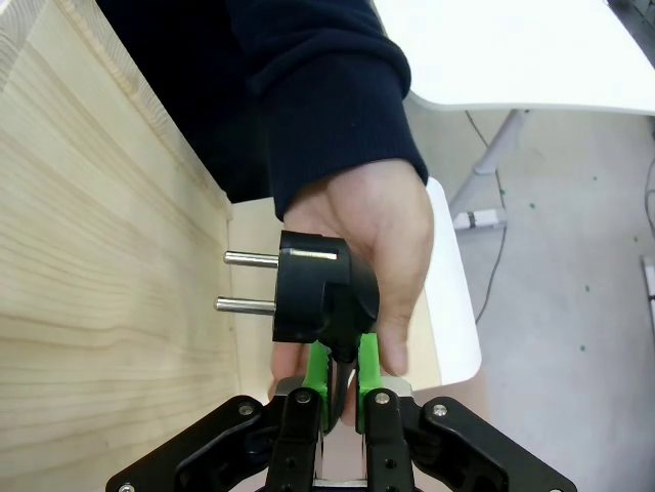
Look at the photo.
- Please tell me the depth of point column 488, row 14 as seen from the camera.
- ~50.8 centimeters
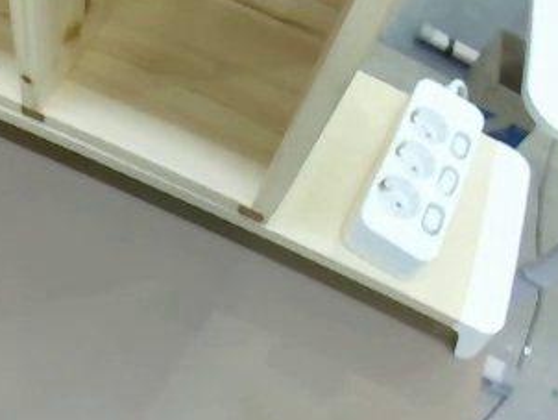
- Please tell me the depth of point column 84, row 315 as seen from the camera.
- ~50.5 centimeters
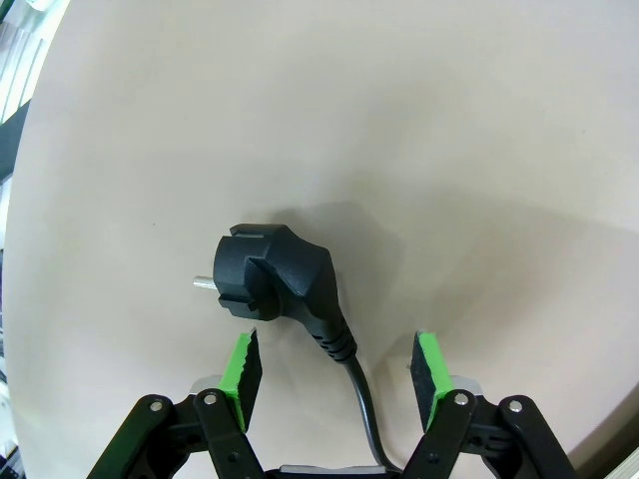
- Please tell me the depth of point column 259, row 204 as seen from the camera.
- ~14.6 centimeters
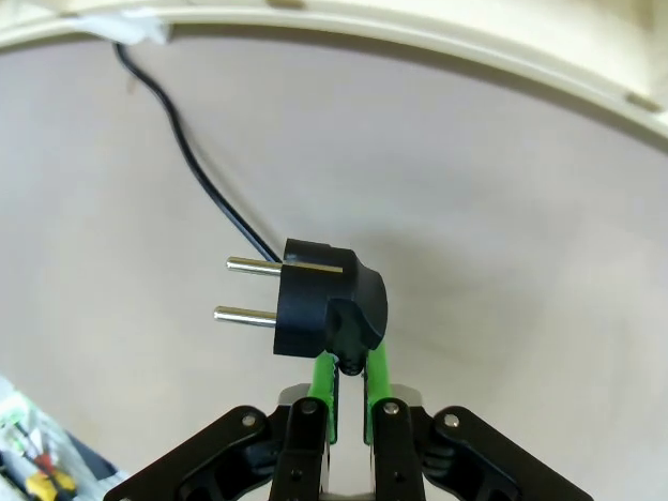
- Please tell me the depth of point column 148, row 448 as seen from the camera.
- ~29.4 centimeters
